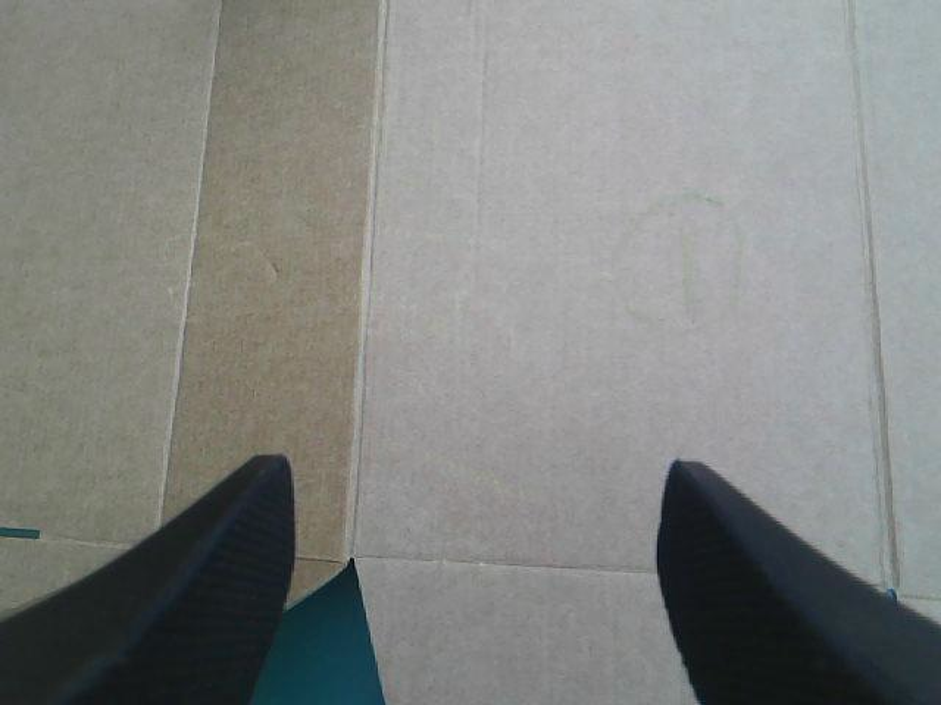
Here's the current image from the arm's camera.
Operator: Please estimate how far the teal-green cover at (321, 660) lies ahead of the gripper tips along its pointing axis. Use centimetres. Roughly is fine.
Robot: 11 centimetres
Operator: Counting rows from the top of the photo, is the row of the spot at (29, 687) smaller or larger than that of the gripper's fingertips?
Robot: larger
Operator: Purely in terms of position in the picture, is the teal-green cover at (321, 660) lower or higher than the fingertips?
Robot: lower
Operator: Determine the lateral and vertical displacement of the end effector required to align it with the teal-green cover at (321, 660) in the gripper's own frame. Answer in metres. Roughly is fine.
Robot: left: 0.06 metres and down: 0.15 metres
